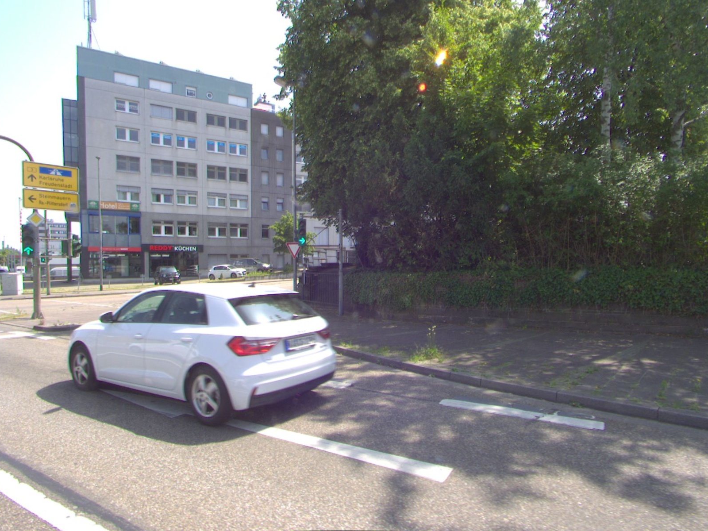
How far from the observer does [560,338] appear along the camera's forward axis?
9.24 m

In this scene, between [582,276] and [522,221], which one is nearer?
[582,276]

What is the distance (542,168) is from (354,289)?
6.74m

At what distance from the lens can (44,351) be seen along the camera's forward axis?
8762 mm

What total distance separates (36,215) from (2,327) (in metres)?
4.68

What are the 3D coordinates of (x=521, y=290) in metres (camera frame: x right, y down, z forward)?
(4.07, 0.58, 10.65)

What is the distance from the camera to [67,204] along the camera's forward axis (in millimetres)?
16326

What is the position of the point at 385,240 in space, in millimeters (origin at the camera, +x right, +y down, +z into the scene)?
(988, -745, 13588)

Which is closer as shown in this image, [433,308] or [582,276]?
[582,276]

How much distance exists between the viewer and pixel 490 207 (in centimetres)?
1080

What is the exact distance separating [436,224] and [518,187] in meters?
2.31

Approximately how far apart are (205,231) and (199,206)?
9.23 ft

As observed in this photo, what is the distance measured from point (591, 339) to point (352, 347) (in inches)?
196

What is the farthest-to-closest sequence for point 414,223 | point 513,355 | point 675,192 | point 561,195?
1. point 414,223
2. point 561,195
3. point 675,192
4. point 513,355

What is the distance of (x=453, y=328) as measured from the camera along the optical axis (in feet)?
36.0

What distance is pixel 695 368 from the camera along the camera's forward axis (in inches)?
251

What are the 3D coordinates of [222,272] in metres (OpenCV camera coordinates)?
(-13.50, 0.71, 44.22)

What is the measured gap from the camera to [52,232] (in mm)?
31018

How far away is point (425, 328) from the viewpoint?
11.1m

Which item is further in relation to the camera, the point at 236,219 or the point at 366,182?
the point at 236,219

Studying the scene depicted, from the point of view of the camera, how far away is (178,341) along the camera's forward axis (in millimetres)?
4623

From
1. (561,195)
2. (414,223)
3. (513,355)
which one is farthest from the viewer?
(414,223)

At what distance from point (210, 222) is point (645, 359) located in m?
49.0
